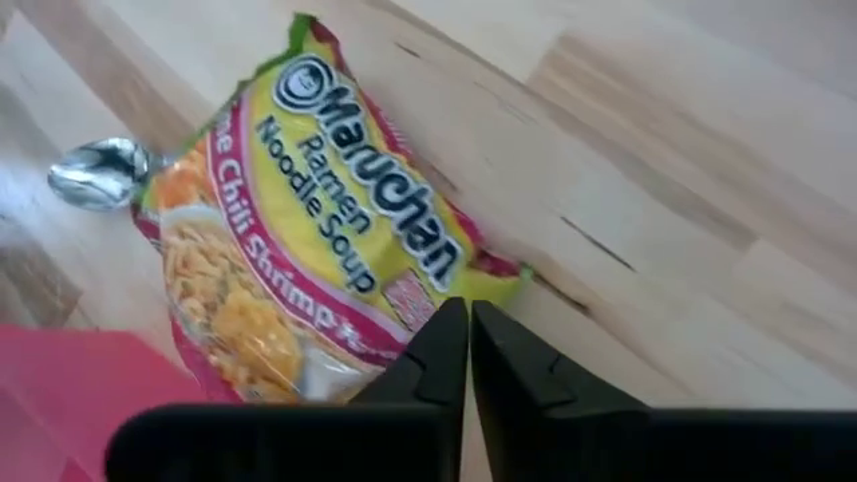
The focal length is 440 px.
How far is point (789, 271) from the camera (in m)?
0.13
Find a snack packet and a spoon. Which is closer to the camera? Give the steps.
Snack packet: pixel (319, 252), depth ~ 13.9 cm
Spoon: pixel (99, 176), depth ~ 21.5 cm
Comparison: 13.9 < 21.5
Closer: snack packet
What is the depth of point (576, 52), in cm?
15.5
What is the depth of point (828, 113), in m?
0.13
